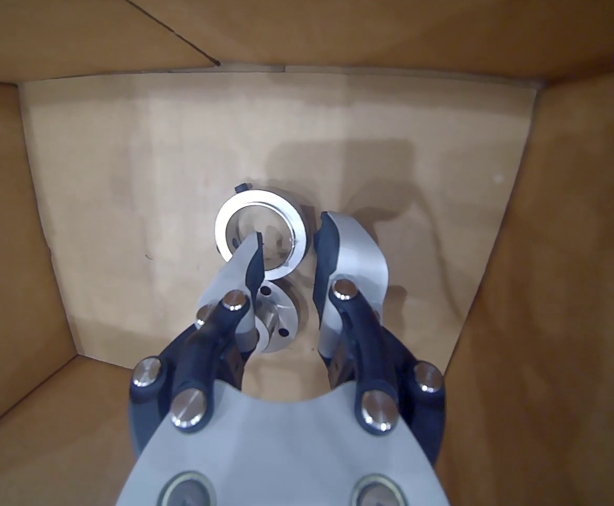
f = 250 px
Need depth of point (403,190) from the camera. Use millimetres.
125 mm
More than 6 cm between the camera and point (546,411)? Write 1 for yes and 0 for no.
1
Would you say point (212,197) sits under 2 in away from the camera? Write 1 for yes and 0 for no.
0
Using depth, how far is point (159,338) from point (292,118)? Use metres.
0.181 m
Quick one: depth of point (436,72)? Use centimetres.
10.3 cm
